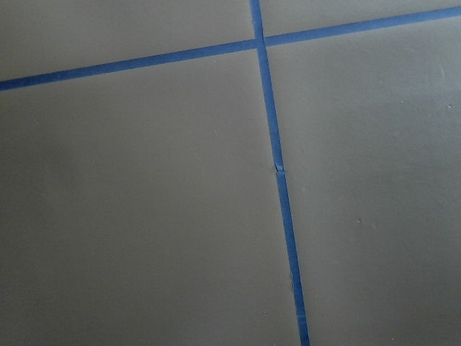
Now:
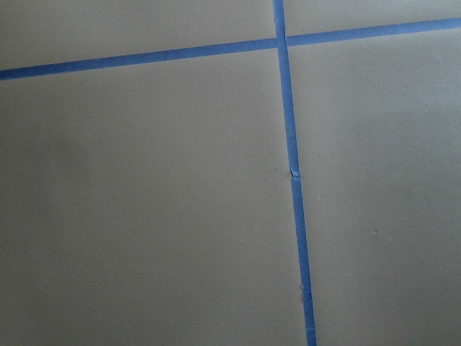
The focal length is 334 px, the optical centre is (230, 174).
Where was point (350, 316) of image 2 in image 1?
[339, 302]
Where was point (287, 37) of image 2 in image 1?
[265, 37]
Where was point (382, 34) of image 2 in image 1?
[356, 30]
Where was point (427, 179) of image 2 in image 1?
[406, 167]
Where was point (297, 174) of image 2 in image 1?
[281, 168]
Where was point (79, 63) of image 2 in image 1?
[68, 72]
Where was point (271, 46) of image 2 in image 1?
[250, 47]
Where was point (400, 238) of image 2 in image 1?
[383, 225]
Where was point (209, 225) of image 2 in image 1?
[200, 220]
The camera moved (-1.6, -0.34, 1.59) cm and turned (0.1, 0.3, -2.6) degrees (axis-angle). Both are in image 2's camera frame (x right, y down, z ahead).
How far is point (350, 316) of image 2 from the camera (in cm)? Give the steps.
Match in image 1: (339, 302)
Lens distortion: small
With the camera's turn undone = (339, 302) rotated by (-0.1, -0.3, 2.6) degrees = (331, 307)
Disparity in x = 331 - 350 = -19 px
Pixels from centre = 331 - 230 = 101 px
Depth = (focal length * move right - pixels from centre * move ahead) / disparity = (334 * (-1.6) - 101 * 1.59) / (-19) = (-534.4 - 160.59) / (-19) = -694.99 / (-19) = 36.6 cm
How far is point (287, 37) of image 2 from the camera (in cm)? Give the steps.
Match in image 1: (265, 37)
Lens distortion: small
With the camera's turn undone = (265, 37) rotated by (-0.1, -0.3, 2.6) degrees = (269, 39)
Disparity in x = 269 - 287 = -18 px
Pixels from centre = 269 - 230 = 39 px
Depth = (focal length * move right - pixels from centre * move ahead) / disparity = (334 * (-1.6) - 39 * 1.59) / (-18) = (-534.4 - 62.01) / (-18) = -596.41 / (-18) = 33.1 cm
